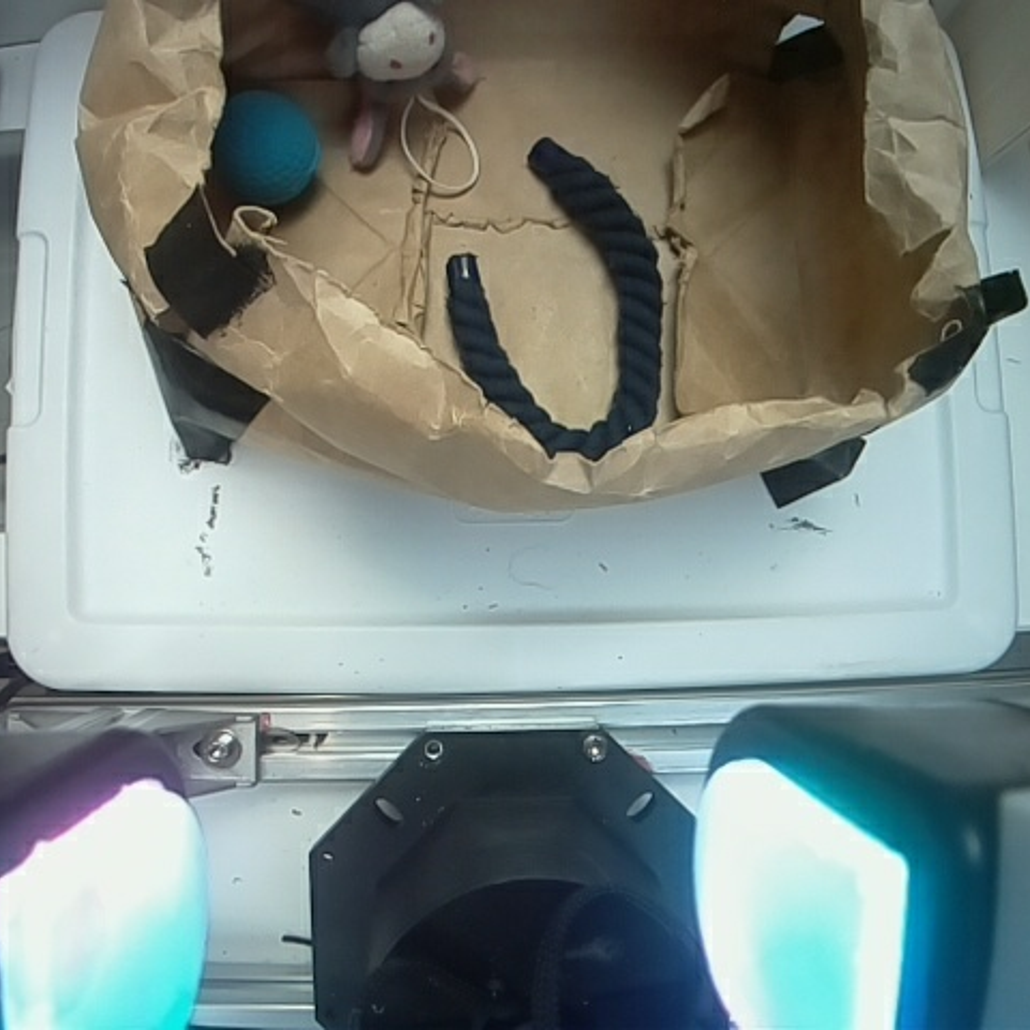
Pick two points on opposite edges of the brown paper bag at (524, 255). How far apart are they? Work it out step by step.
Actual size: about 22.5 cm
Edge pixels: (112, 255), (973, 255)
Size in the image = 973 - 112 = 861 px
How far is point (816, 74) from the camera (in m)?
0.267
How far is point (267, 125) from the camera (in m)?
0.261
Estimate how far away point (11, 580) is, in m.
0.287
